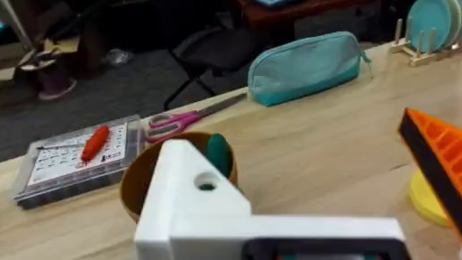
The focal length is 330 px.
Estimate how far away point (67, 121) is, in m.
2.431
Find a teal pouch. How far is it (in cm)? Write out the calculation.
Pixel: (306, 66)
Endpoints: (248, 85), (360, 48)
Apparent size = √((360 - 248)² + (85 - 48)²) = 118 px
Real size ≈ 23.5 cm
Distance from the camera = focal length × real size / apparent size = 330 × 23.5 / 118 = 65.7 cm
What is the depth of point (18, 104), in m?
2.741
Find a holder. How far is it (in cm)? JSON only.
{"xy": [420, 58], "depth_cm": 66.3}
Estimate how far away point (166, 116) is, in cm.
64.0
